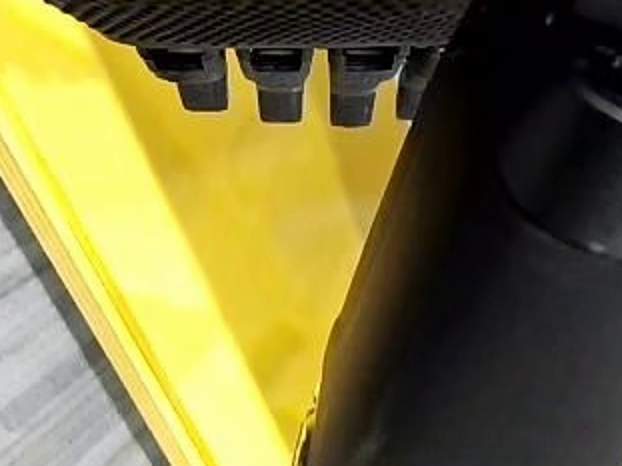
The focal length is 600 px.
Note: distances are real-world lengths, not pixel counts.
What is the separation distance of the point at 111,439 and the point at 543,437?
672mm

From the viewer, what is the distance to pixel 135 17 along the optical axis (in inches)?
3.11

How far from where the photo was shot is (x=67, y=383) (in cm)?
62.6

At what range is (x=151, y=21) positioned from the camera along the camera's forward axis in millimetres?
81

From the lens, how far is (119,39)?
3.51 inches

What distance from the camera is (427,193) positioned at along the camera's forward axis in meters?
0.061

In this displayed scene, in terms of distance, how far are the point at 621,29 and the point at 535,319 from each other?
2.7 cm

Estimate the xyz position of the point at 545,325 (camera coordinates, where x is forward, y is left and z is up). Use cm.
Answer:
(5.6, -2.1, -0.8)

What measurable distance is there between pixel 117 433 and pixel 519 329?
2.227 ft

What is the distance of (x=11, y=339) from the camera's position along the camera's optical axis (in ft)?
1.940

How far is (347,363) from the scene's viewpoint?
0.250 ft

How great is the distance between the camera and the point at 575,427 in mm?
63

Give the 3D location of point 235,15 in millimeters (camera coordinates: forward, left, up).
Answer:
(77, 10, 29)

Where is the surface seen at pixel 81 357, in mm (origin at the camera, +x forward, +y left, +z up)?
(628, 229, -121)

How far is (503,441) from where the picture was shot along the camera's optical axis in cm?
6.6
